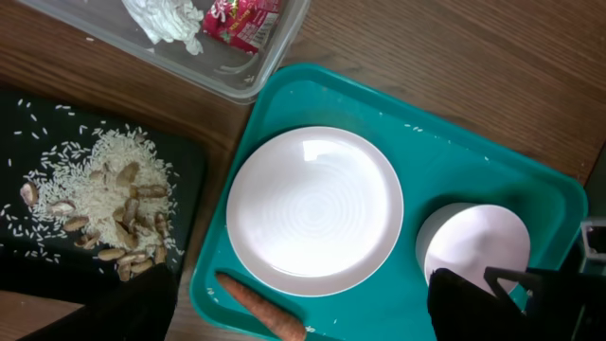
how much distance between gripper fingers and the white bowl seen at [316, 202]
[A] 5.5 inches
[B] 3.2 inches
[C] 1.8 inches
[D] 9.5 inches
D
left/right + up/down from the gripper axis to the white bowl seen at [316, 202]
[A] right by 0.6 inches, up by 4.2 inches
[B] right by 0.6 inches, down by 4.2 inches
B
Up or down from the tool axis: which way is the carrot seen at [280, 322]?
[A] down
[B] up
A
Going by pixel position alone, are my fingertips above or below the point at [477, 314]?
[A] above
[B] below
A
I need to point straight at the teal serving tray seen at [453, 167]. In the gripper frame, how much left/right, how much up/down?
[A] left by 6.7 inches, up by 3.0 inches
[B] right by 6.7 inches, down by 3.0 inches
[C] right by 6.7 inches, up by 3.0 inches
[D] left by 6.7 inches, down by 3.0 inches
B
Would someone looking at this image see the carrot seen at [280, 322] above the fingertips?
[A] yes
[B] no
B
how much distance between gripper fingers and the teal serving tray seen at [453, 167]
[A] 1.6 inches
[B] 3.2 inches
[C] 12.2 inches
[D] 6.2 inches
C
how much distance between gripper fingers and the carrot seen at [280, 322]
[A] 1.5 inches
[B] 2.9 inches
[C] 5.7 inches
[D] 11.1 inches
D
